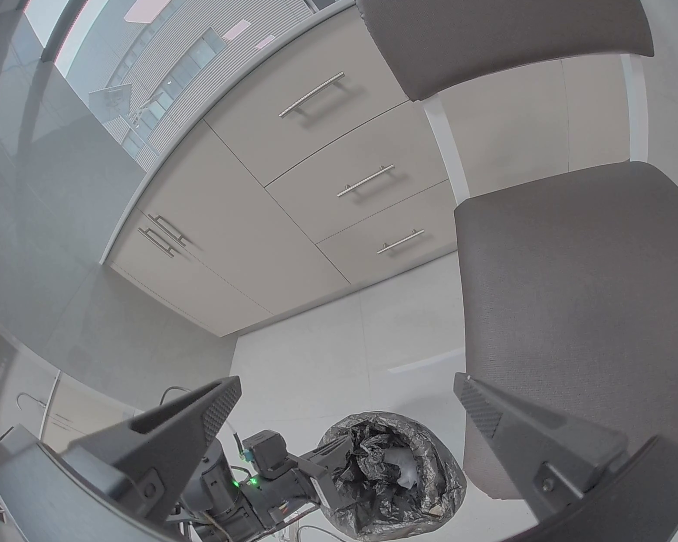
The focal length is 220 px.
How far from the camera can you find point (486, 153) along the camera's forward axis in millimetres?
454

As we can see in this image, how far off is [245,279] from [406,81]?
0.741 meters

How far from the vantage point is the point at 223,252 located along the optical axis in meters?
0.676

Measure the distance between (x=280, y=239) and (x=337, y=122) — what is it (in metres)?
0.359

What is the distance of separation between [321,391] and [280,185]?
2.202 feet

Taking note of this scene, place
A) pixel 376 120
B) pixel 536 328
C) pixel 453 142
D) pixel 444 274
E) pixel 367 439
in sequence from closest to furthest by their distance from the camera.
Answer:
pixel 536 328 < pixel 453 142 < pixel 367 439 < pixel 376 120 < pixel 444 274

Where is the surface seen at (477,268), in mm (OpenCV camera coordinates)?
(161, -2, 236)

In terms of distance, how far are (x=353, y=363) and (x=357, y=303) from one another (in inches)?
9.45

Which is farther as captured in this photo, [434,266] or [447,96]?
[434,266]

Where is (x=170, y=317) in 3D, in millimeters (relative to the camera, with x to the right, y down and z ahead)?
(-779, 216, 885)

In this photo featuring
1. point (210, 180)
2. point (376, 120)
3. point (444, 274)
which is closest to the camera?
point (376, 120)

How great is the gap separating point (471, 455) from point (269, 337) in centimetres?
103.6

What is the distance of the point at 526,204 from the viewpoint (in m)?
0.235

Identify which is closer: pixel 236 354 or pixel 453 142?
pixel 453 142

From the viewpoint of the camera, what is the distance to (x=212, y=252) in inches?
26.45

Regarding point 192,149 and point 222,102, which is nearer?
point 222,102

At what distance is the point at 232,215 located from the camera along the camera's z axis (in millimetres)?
580

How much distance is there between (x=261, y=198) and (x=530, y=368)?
0.604m

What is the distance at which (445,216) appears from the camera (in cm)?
59.9

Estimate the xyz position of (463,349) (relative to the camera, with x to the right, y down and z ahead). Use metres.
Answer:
(0.353, 0.225, 0.567)

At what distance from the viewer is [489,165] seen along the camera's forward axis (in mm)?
476

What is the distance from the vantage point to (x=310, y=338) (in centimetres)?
90.9

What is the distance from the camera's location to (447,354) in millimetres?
587
